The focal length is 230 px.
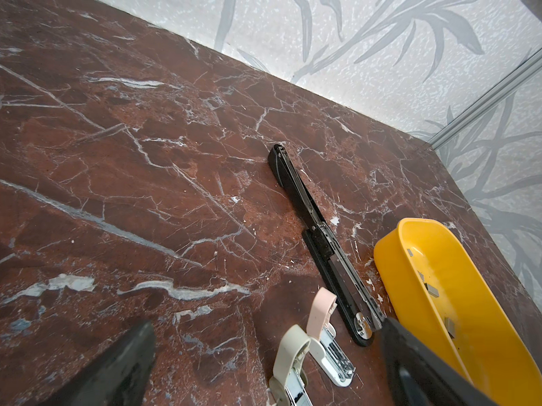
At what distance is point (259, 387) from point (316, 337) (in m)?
0.07

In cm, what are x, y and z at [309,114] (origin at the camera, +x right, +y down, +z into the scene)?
(8.8, -19.1, 53.0)

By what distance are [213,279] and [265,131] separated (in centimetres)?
27.3

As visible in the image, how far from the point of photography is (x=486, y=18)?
56.3 centimetres

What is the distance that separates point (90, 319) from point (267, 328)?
0.16 metres

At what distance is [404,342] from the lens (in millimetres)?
79

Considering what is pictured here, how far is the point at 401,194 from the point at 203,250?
0.47 metres

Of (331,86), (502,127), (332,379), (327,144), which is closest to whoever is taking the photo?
(332,379)

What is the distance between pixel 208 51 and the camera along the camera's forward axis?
1.564ft

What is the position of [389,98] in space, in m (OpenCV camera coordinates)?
(0.361, -0.297, 0.700)

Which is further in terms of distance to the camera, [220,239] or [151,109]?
[151,109]

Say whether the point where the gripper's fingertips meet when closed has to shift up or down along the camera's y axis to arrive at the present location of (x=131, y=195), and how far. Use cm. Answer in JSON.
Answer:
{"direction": "up", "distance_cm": 5.8}

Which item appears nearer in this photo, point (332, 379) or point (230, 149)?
point (332, 379)

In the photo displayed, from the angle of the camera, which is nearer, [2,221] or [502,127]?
[2,221]

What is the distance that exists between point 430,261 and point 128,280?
0.47 m

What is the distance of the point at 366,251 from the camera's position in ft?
1.24

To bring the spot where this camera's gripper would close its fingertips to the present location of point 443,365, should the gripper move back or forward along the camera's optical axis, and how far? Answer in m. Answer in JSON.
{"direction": "back", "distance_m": 0.026}

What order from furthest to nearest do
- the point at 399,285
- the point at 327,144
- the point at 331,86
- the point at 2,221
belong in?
1. the point at 331,86
2. the point at 327,144
3. the point at 399,285
4. the point at 2,221

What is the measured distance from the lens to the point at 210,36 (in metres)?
0.50

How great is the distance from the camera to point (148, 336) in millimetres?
89

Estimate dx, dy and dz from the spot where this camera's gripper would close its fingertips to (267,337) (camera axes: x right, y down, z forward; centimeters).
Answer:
(-0.1, 8.2, 14.6)

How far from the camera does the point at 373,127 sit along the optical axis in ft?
2.19

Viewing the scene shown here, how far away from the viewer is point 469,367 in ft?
1.13

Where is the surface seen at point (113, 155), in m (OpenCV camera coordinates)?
(-0.186, -0.053, 0.267)

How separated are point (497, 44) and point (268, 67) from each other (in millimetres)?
614

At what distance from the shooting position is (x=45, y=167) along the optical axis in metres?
0.23

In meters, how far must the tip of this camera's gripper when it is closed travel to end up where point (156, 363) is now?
0.15
